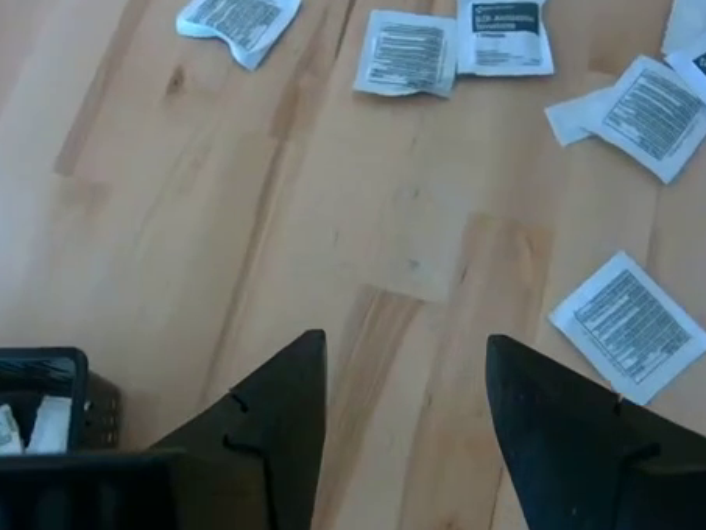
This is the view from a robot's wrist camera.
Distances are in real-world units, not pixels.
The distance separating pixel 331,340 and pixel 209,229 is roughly 8.4 cm.
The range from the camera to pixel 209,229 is 25.7 cm.
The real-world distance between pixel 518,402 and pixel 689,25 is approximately 27.5 cm.
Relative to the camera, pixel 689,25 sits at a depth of 26.1 cm.
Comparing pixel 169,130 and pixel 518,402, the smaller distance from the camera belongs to pixel 518,402.
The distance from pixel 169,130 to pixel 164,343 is 11.4 cm.
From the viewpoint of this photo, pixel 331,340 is 23.8 cm away.
